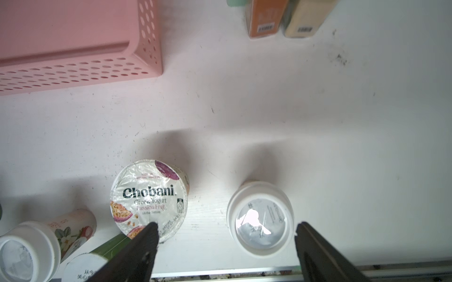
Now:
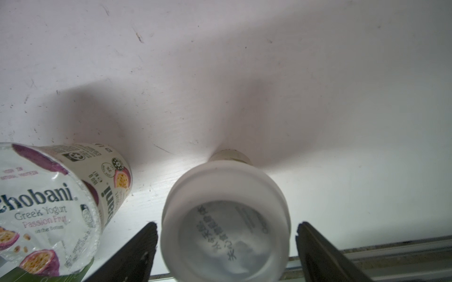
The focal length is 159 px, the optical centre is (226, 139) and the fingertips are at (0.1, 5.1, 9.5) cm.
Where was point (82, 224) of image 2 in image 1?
[174, 211]
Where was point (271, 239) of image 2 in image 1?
[283, 226]
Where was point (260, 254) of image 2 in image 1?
[277, 235]
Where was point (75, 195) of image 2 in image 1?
[176, 192]
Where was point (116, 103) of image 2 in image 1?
[191, 143]
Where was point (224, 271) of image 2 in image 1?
[257, 243]
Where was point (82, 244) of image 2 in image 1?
[171, 224]
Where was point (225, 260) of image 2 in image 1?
[258, 238]
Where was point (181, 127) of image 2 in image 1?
[227, 162]
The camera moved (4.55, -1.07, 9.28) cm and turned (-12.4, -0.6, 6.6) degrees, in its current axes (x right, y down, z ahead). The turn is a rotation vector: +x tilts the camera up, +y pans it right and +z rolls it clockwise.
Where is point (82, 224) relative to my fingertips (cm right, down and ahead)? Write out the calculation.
Match in image 1: (174, 211)
Lens distortion: small
With the camera's turn undone = (174, 211) rotated by (12.4, 0.6, -6.6) degrees = (186, 177)
Disparity in x = 186 - 82 = 104 px
Pixels from centre = 186 - 226 = -40 px
Depth = (focal length · move right - pixels from centre · move ahead) / disparity = (159 · 4.55 - (-40) · 9.28) / 104 = (723.45 - (-371.2)) / 104 = 1094.65 / 104 = 10.5 cm
Right of the camera ≈ -9.5 cm
Down from the camera ≈ 5.3 cm
From the fingertips = (right, down, depth) - fingertips = (-9.5, 5.3, 10.5) - (0.1, 5.1, 9.5) = (-9.6, 0.2, 1.0) cm
If I closed now, would that point be between the fingertips? no
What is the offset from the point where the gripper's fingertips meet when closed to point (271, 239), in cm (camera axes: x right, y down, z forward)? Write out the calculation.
Match in image 1: (283, 226)
Lens distortion: small, but non-square pixels can throw off triangulation
Depth by eye ≈ 7.7 cm
Right of the camera ≈ 2.2 cm
Down from the camera ≈ 4.5 cm
From the fingertips = (right, down, depth) - fingertips = (2.2, 4.5, 7.7) - (0.1, 5.1, 9.5) = (2.1, -0.6, -1.8) cm
If I closed now, would that point be between the fingertips? maybe
